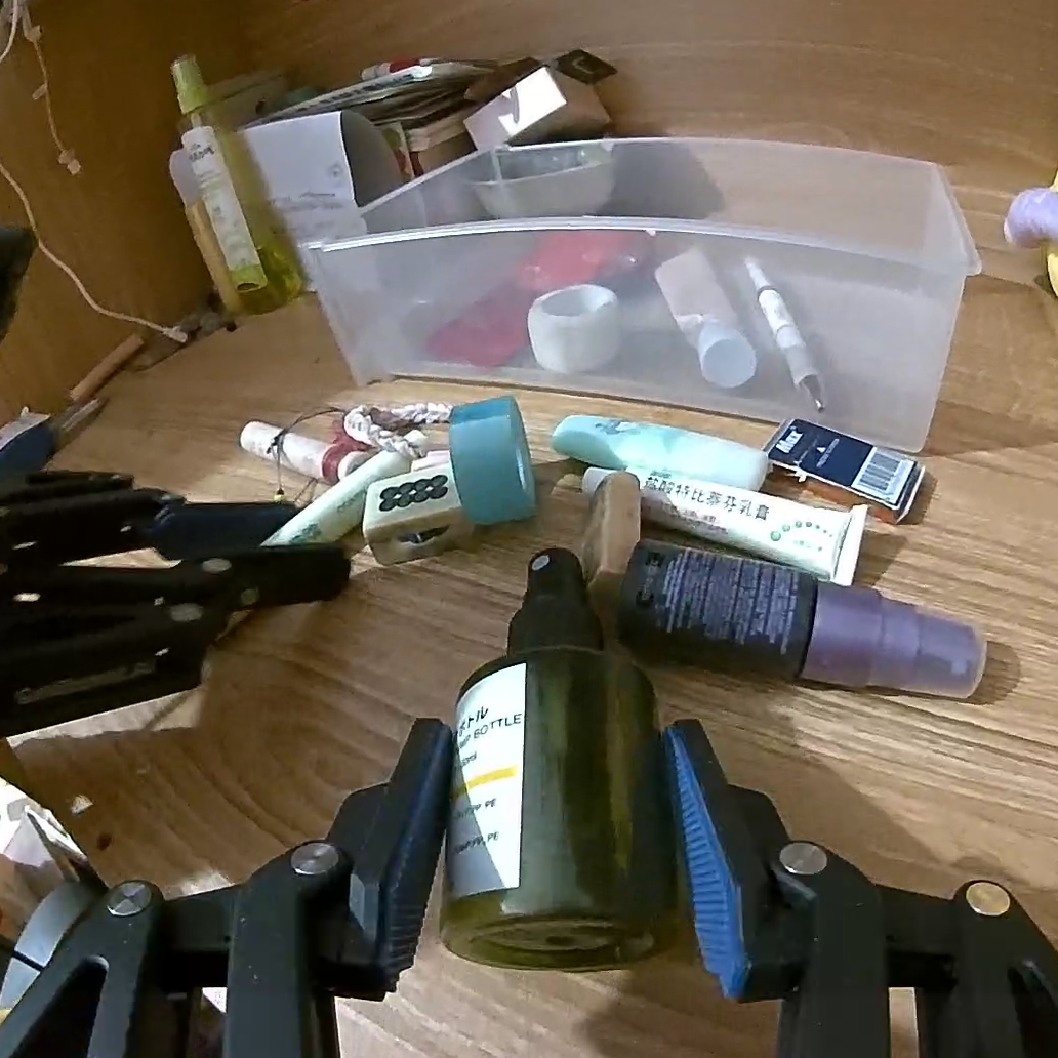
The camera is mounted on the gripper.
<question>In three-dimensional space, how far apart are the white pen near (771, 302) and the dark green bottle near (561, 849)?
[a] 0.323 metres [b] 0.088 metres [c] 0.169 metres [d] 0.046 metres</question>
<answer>c</answer>
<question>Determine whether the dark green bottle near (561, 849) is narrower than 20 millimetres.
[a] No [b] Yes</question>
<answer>a</answer>
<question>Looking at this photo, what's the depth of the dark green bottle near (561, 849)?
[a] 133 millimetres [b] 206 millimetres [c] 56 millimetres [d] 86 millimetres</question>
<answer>d</answer>
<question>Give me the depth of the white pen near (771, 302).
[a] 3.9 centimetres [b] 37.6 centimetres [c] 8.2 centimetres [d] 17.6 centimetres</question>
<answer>d</answer>
